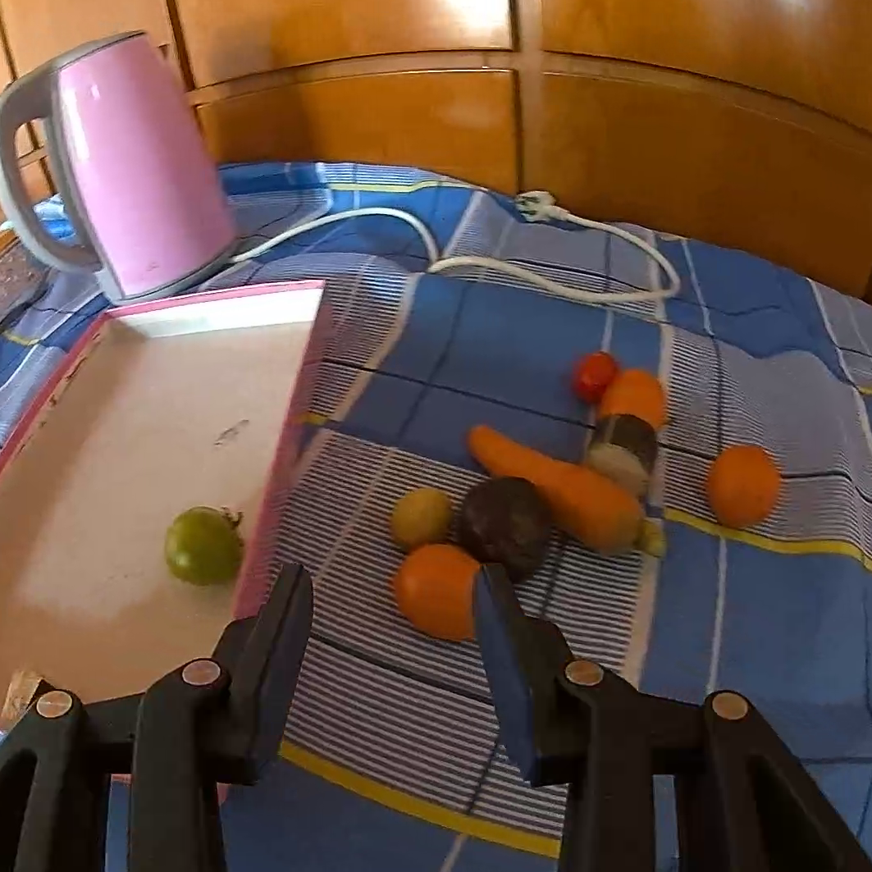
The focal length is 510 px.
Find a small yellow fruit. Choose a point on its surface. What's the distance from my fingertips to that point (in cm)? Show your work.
Where the fingertips would meet: at (395, 579), depth ≈ 12.9 cm
Small yellow fruit: at (421, 516), depth ≈ 20.1 cm
Ahead = object depth - fingertip depth = 20.1 - 12.9 = 7.2 cm
Right of the fingertips ≈ 1.1 cm
Down from the fingertips ≈ -0.6 cm
Straight-line distance = sqrt(ahead^2 + right^2 + down^2) = sqrt(7.2^2 + 1.1^2 + (-0.6)^2) = 7.3 cm
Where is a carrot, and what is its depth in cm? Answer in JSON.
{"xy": [554, 479], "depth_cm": 20.4}
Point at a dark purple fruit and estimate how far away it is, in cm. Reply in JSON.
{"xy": [504, 525], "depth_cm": 18.7}
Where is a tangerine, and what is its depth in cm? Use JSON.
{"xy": [742, 484], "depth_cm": 18.5}
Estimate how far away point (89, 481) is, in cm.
25.3
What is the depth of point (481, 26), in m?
0.32
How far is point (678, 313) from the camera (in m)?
0.31
